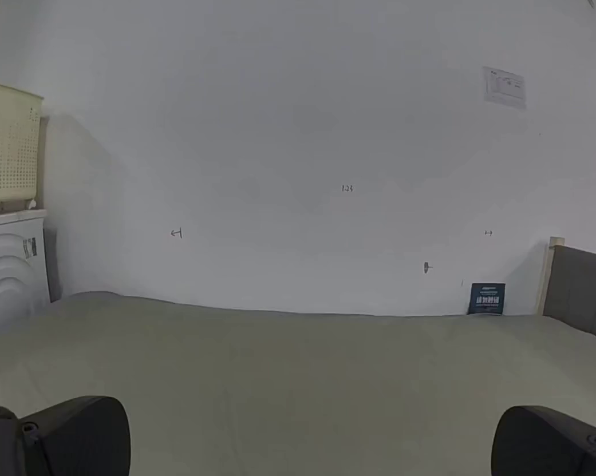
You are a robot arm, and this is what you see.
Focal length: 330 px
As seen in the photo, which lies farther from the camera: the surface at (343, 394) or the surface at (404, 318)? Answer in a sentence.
The surface at (404, 318) is the farther one.
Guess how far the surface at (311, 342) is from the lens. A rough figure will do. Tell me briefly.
Around 0.89 meters.
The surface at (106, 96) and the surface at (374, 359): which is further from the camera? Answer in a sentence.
The surface at (106, 96) is the farther one.
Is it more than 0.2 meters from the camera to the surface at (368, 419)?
Yes
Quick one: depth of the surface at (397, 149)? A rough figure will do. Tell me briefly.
About 1.14 meters.
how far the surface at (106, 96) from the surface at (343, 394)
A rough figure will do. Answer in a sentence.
That's roughly 1.38 meters.
